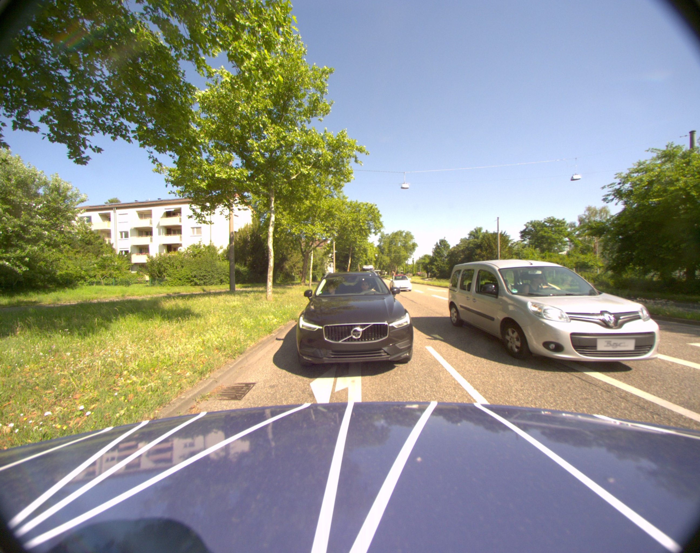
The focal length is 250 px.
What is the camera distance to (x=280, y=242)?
88.8 feet

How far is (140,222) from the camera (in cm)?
3777

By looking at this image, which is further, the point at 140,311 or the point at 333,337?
the point at 140,311

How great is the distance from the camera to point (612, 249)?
55.4 ft

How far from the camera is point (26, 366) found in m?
4.03

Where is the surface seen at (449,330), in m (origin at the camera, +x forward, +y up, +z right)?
(6.98, -1.46, 2.78)

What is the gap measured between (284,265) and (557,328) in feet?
144

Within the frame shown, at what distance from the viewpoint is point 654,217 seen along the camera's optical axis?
13647 mm

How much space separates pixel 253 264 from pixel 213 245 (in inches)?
227

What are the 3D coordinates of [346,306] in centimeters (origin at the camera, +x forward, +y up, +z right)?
(456, -50, -10)

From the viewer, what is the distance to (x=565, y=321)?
11.7 ft

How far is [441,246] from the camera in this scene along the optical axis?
250 ft

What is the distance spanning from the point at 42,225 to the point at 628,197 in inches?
1461

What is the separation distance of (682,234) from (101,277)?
45848 mm

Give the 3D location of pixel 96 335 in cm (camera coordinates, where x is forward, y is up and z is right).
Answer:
(595, -136, -616)

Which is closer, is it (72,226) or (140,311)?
(140,311)

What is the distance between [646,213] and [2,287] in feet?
142

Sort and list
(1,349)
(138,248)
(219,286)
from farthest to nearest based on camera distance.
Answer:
(138,248) > (219,286) > (1,349)

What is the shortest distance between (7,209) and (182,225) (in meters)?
24.9

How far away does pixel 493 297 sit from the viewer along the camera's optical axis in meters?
4.70

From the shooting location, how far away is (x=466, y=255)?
51.1m

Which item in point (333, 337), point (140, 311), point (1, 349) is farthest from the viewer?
point (140, 311)

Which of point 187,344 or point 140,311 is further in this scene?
point 140,311
